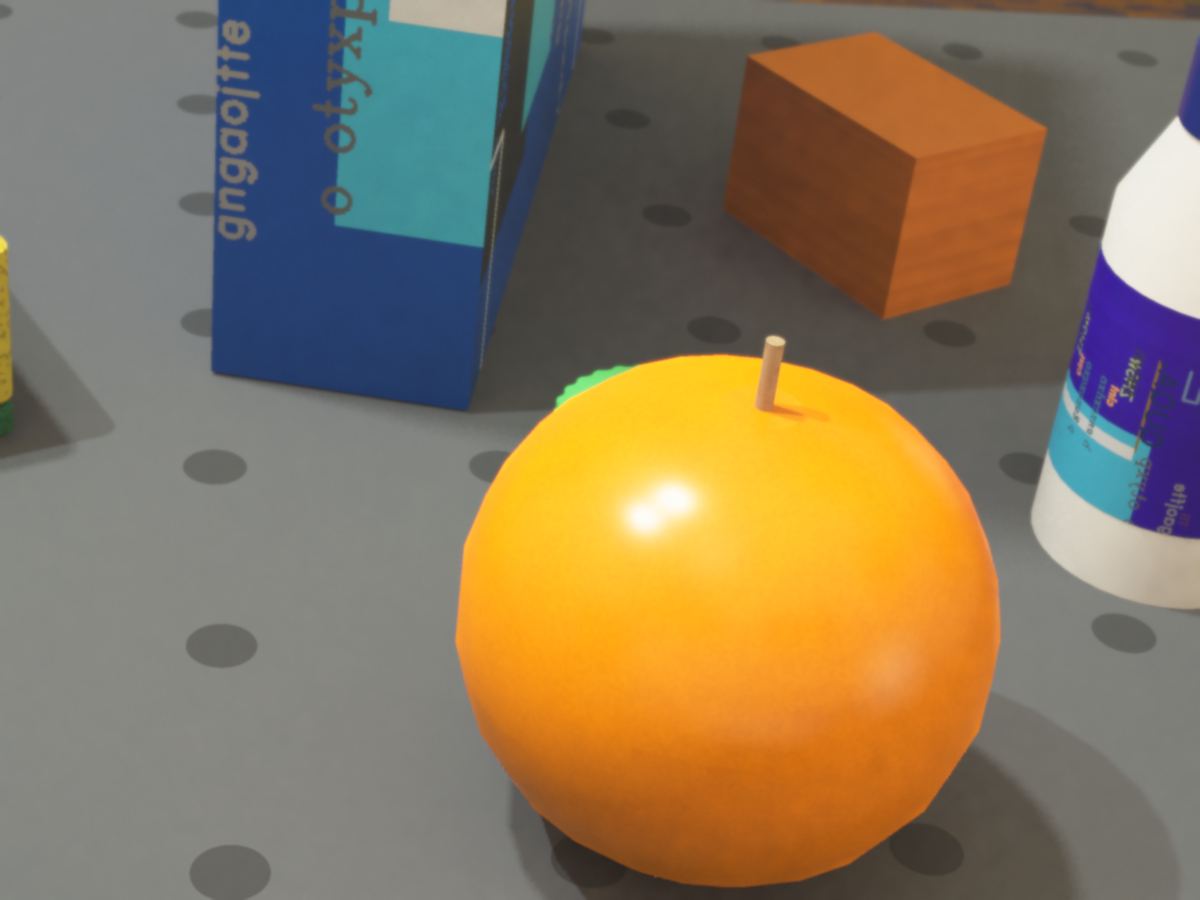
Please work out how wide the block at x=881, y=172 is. 0.069 m
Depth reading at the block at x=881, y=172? 0.458 m
